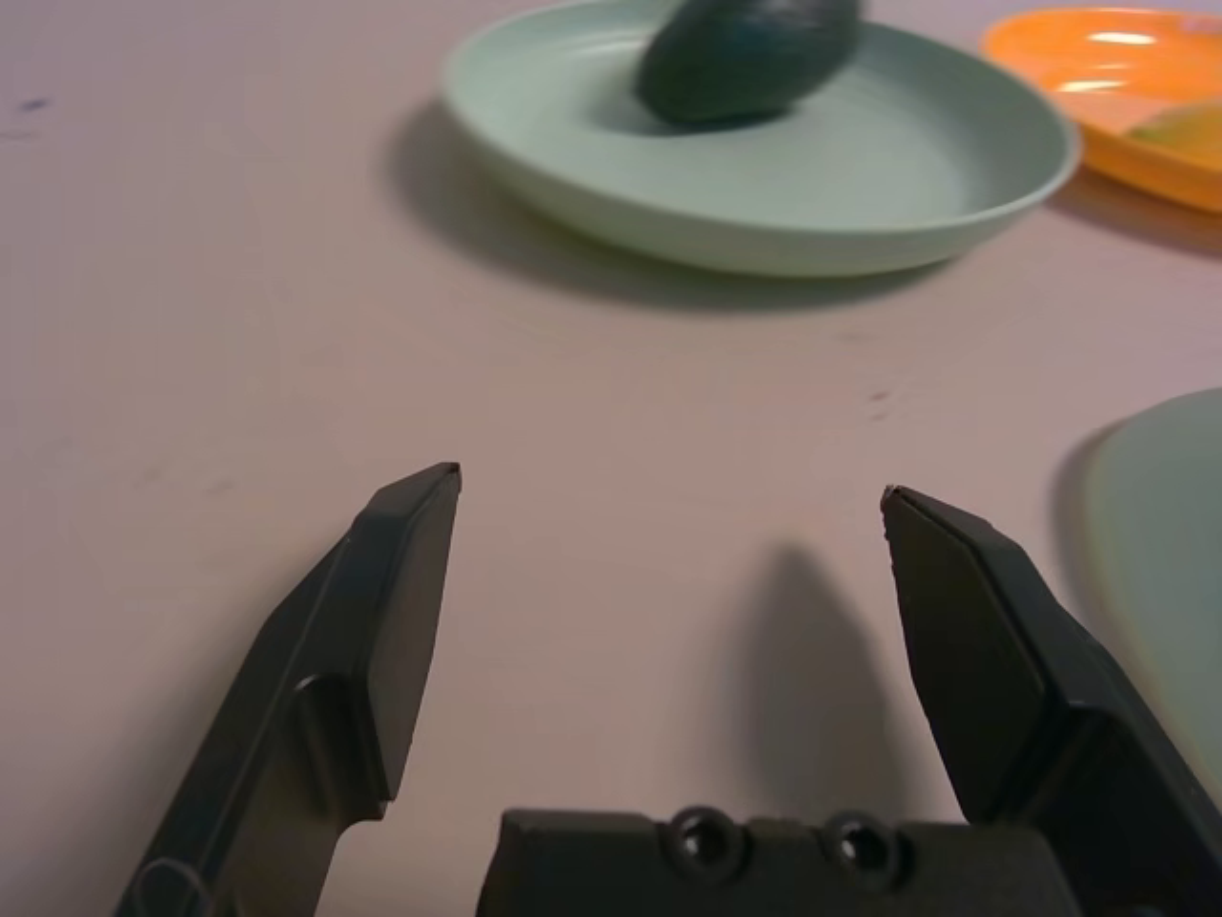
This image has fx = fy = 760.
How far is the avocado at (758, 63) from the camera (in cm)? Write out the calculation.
Physical span ≈ 7.1 cm
Edges: (642, 63), (846, 63)
Apparent span = 846 - 642 = 204 px
Depth = focal length * physical span / apparent span = 760 * 7.1 / 204 = 26.5 cm
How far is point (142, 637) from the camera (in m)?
0.135
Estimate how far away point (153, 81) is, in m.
0.290
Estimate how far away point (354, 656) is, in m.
0.079
